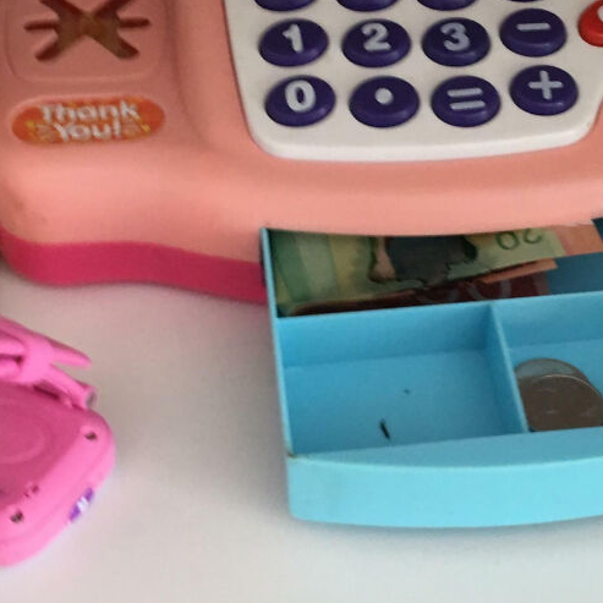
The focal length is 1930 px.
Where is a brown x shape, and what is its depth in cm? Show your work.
Position in the image: (88, 26)
Edges: (26, 27), (149, 22)
Apparent size = √((149 - 26)² + (27 - 22)²) = 123 px
Physical size ≈ 3.6 cm
Depth = focal length · physical size / apparent size = 1930 · 3.6 / 123 = 56.5 cm
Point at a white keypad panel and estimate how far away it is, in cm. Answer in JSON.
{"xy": [434, 28], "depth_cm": 53.9}
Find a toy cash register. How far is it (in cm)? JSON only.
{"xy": [406, 97], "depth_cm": 52.4}
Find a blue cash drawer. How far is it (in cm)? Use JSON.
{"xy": [469, 409], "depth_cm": 50.5}
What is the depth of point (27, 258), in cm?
54.2
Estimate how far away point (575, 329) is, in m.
0.518
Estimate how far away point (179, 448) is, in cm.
50.4
